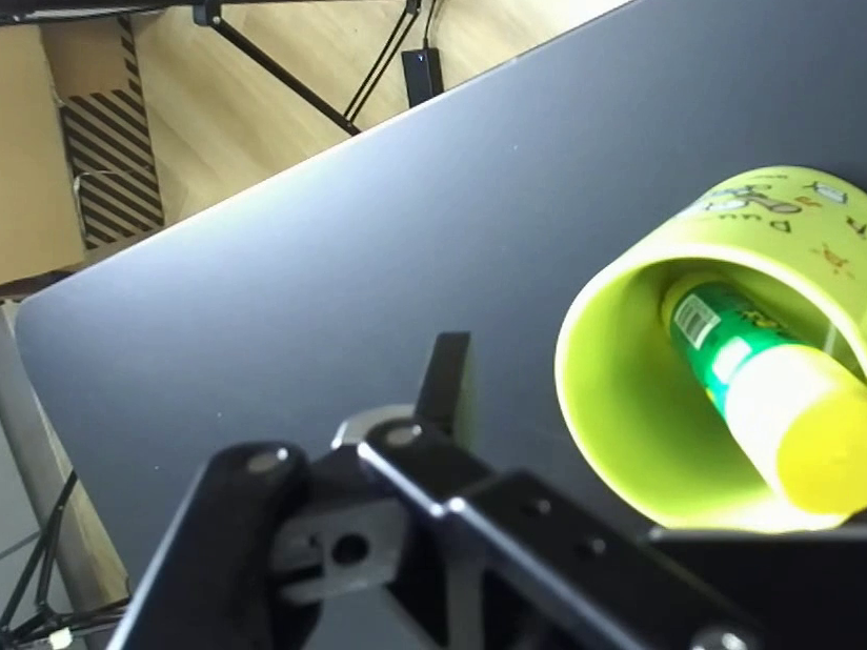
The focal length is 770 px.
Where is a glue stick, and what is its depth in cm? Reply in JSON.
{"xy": [800, 409], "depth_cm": 16.5}
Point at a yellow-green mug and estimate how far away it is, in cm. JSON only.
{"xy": [785, 230], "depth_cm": 19.3}
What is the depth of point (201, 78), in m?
1.505
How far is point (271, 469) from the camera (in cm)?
10.4
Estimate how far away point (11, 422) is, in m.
2.130
